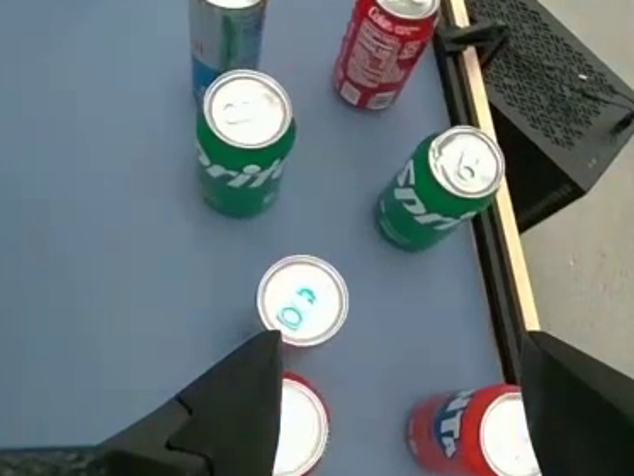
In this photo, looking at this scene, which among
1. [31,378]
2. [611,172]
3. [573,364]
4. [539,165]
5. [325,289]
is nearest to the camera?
[573,364]

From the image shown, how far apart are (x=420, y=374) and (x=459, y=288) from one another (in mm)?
84

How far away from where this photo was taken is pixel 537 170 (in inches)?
35.28

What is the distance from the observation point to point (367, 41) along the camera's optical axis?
432mm

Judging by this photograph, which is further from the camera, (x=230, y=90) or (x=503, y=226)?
(x=503, y=226)

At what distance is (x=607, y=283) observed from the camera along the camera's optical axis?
146.1cm

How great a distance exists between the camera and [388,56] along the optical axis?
1.435 feet

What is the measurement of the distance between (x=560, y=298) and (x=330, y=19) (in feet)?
3.756

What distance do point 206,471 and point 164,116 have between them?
1.455 ft

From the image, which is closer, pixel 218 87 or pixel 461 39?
pixel 218 87

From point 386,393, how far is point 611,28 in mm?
1890

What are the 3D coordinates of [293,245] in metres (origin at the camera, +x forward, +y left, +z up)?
(0.455, 0.018, -0.007)

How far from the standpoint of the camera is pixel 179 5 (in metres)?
0.507

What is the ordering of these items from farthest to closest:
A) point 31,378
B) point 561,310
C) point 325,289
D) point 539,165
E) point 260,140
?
1. point 561,310
2. point 539,165
3. point 31,378
4. point 260,140
5. point 325,289

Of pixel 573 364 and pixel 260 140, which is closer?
pixel 573 364

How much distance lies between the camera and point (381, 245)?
0.468 meters

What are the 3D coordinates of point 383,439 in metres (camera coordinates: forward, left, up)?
(0.412, -0.051, -0.154)

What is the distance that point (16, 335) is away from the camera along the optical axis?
15.61 inches

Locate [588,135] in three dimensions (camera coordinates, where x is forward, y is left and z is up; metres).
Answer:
(0.902, -0.456, 0.172)

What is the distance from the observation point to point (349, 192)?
1.575 ft

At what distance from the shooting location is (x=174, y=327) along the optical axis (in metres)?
0.417

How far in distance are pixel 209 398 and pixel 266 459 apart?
0.85 inches

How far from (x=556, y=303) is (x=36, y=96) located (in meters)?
1.310
